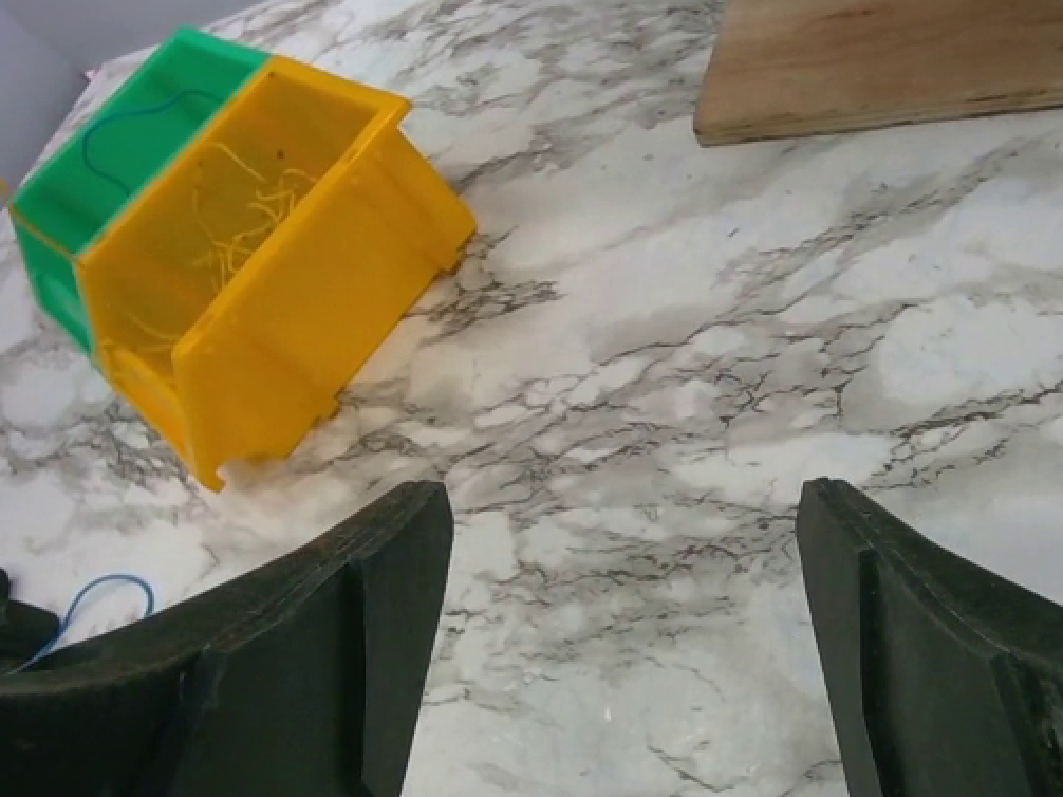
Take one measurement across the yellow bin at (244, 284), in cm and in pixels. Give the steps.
Physical size ≈ 13.5 cm
Edge pixels: (172, 163), (369, 354)
Apparent size = √((369 − 172)² + (354 − 163)²) = 274 px
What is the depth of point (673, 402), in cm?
31.5
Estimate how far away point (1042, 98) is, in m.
0.312
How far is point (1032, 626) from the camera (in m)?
0.081
